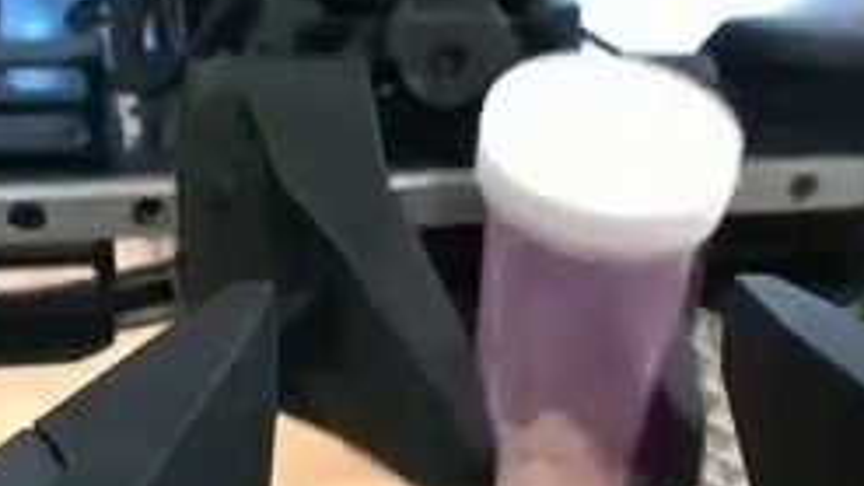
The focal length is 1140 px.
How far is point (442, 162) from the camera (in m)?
0.205
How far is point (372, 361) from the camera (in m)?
0.149
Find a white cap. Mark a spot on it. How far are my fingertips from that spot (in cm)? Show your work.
Where the fingertips would meet: pixel (531, 345), depth: about 10.9 cm
White cap: pixel (610, 152), depth: about 10.9 cm
Ahead = object depth - fingertip depth = 10.9 - 10.9 = 0.0 cm
Right of the fingertips: about 0.8 cm
Down from the fingertips: about -1.8 cm
Distance = sqrt(ahead^2 + right^2 + down^2) = sqrt(0.0^2 + 0.8^2 + (-1.8)^2) = 2.0 cm
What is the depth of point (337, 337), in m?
0.159
